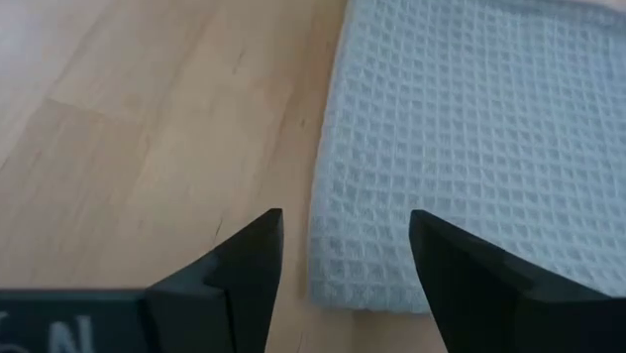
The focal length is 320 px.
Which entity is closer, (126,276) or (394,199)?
(126,276)

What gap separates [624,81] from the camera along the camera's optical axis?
0.174 meters

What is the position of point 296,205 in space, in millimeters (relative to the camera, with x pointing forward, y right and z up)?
(130, -7, -12)

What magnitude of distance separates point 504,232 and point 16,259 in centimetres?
18.3

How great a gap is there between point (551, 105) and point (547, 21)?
55mm

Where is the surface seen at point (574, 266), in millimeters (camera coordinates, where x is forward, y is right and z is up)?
(137, 112, -38)

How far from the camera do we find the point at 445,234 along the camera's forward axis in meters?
0.084

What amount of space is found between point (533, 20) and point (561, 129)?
67 millimetres

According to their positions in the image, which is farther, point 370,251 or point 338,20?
point 338,20

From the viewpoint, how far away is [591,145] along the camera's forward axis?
161mm

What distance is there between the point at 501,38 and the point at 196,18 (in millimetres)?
158

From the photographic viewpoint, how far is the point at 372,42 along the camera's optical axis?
0.518 feet

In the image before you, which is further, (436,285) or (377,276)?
(377,276)

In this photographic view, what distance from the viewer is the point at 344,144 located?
137 millimetres

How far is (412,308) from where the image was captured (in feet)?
0.391

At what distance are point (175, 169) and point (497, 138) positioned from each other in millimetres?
145

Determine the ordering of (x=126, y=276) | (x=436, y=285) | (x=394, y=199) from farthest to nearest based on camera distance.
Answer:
(x=394, y=199) > (x=126, y=276) > (x=436, y=285)

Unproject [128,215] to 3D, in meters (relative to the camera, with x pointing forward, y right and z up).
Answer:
(0.117, -0.068, -0.014)

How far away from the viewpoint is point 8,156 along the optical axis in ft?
0.380

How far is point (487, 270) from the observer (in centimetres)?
6.5

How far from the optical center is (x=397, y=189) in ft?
0.437

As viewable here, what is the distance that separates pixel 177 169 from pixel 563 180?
0.173 m

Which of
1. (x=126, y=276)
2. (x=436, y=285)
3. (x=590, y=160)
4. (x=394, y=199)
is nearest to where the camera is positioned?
(x=436, y=285)
